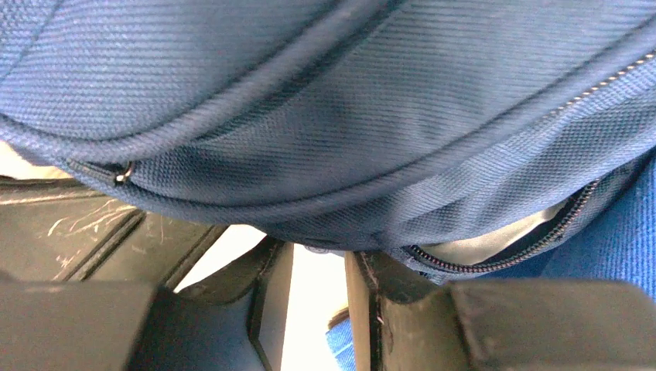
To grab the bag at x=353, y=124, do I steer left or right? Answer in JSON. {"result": "right"}
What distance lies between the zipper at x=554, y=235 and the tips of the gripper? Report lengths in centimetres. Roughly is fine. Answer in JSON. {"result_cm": 9}
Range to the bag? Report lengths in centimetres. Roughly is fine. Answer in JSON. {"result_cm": 8}
